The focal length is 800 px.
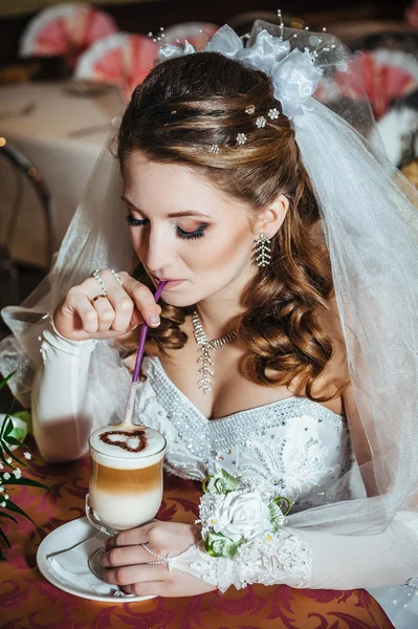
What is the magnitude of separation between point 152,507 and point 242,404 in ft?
1.49

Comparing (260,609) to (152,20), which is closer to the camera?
(260,609)

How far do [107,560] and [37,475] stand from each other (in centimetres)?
40

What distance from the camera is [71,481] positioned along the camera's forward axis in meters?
1.69

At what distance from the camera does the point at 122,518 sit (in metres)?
1.37

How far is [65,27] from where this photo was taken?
5969mm

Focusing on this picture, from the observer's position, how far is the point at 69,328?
1.71 meters

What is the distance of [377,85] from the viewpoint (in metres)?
5.21

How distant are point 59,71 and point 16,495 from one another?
183 inches

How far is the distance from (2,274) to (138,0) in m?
4.35

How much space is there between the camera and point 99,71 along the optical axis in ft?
17.3

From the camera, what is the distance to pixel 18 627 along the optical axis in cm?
126

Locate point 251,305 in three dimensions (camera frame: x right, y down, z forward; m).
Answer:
(0.10, -0.02, 1.79)

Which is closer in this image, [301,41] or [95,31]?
[301,41]

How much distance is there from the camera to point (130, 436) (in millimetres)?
1367

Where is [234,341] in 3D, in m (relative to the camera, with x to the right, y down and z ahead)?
(0.06, 0.06, 1.86)

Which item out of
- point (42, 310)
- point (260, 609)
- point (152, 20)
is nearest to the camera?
point (260, 609)

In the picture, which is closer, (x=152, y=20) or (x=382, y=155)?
(x=382, y=155)

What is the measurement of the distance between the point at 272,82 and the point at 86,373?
0.75 meters

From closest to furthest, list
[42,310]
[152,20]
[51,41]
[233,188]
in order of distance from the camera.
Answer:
[233,188] < [42,310] < [51,41] < [152,20]

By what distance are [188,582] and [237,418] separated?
500 mm

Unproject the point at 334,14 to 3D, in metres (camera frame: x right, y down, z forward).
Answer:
(1.27, -3.04, 8.09)

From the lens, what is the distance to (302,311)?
1717 millimetres
